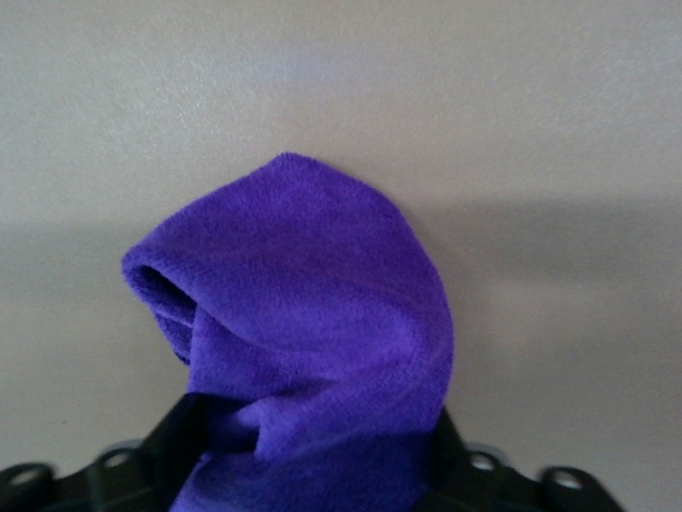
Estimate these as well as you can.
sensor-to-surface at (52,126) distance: 6.2 inches.
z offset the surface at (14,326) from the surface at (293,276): 2.4 inches.
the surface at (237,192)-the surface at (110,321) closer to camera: The surface at (237,192).
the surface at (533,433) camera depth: 6.7 inches.
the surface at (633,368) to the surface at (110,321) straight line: 8.4 inches.
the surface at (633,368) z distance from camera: 6.4 inches.
